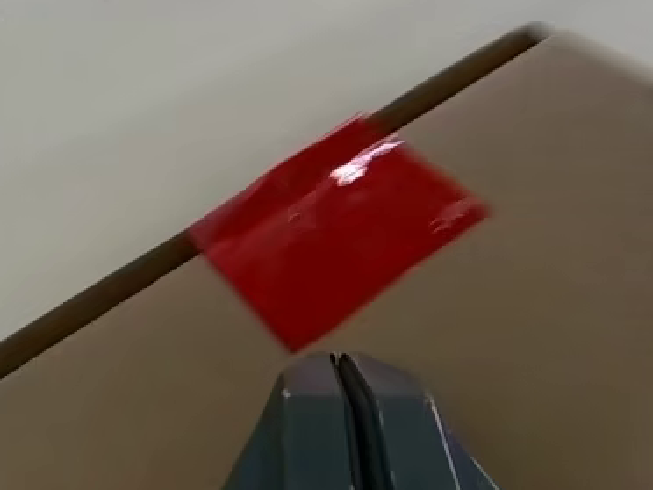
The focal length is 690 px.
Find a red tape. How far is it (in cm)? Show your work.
Location: (351, 211)
Endpoints: (240, 294), (420, 161)
Size in the image = √((420 - 240)² + (294 - 161)²) = 224 px
True size ≈ 4.3 cm
Distance = focal length · true size / size in the image = 690 · 4.3 / 224 = 13.2 cm
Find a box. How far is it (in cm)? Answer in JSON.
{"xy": [629, 339], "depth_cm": 10.3}
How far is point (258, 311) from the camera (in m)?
0.118
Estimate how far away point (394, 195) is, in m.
0.126
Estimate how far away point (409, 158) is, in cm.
13.0
